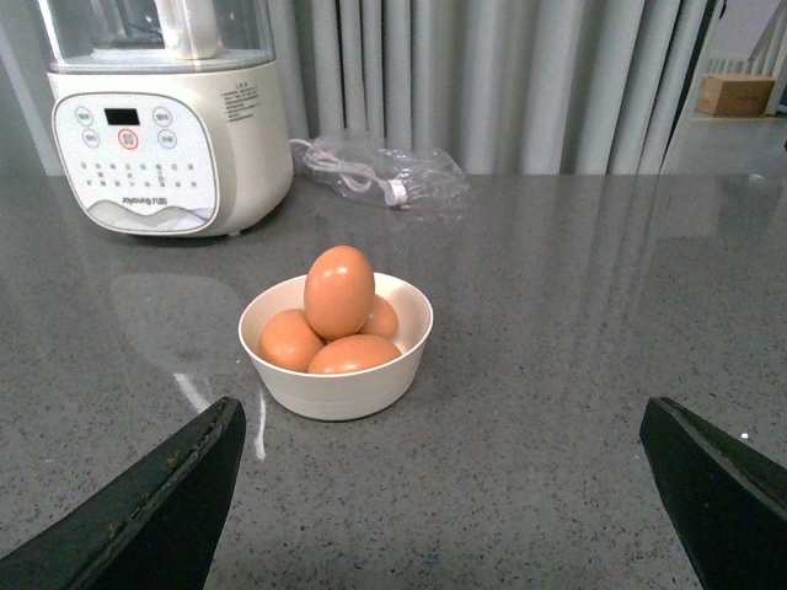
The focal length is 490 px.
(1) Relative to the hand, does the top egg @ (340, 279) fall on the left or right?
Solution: Should be left.
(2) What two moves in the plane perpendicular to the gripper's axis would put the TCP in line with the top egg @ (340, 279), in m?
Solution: The gripper should go 0.040 metres to the left and 0.060 metres down.
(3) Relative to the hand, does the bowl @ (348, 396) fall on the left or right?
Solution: Should be left.
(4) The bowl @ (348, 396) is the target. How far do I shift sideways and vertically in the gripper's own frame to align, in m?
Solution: In gripper coordinates, pointing the fingers straight at the bowl @ (348, 396) calls for a shift of 0.033 metres to the left and 0.107 metres down.
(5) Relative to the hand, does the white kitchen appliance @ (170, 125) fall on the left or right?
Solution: Should be left.
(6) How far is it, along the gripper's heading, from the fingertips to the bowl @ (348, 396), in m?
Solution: 0.127 metres more.
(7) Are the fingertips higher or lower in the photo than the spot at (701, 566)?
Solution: In the photo, the fingertips appear higher than the spot at (701, 566).
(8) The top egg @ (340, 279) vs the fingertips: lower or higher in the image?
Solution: The top egg @ (340, 279) is higher in the image.
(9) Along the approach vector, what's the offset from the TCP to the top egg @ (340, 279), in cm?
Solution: The top egg @ (340, 279): 17.3 centimetres.
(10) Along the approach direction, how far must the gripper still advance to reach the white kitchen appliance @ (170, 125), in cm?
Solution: Still 36.6 centimetres.
